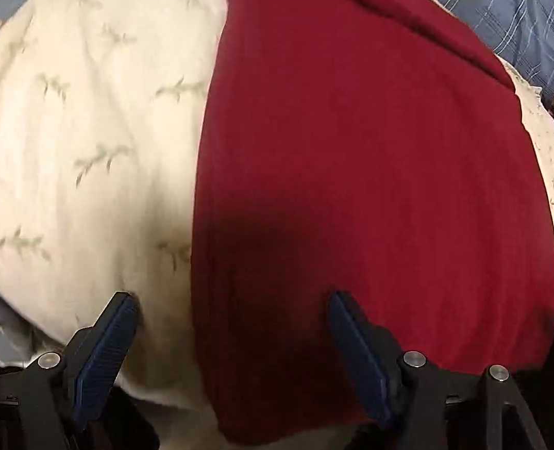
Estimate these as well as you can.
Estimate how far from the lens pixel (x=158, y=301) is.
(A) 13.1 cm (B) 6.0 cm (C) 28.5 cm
(A) 13.1 cm
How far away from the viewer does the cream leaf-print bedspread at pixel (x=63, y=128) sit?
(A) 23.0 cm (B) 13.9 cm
(B) 13.9 cm
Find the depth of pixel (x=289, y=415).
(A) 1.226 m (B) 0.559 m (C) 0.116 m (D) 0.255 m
(C) 0.116 m
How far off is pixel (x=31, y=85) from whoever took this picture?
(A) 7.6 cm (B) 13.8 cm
(B) 13.8 cm
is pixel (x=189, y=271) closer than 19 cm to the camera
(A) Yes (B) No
(A) Yes
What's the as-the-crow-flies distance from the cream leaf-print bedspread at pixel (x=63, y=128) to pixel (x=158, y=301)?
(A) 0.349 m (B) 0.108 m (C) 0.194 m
(B) 0.108 m
